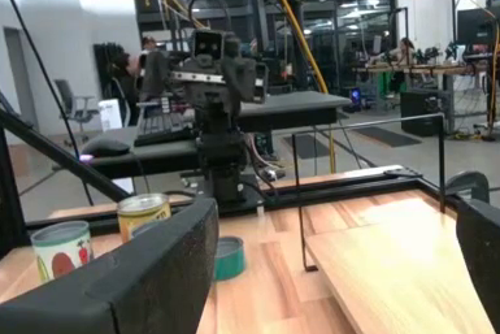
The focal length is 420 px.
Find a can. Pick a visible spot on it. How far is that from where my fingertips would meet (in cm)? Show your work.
Where the fingertips would meet: at (345, 213), depth ≈ 10.9 cm
Can: at (142, 209), depth ≈ 53.5 cm
Forward = object depth - fingertip depth = 53.5 - 10.9 = 42.6 cm
Right of the fingertips ≈ -21.7 cm
Down from the fingertips ≈ 6.8 cm
Distance = √(forward² + right² + down²) = √(42.6² + (-21.7)² + 6.8²) = 48.3 cm
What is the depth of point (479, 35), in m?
4.242
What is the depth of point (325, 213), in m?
0.739
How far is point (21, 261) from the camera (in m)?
0.634
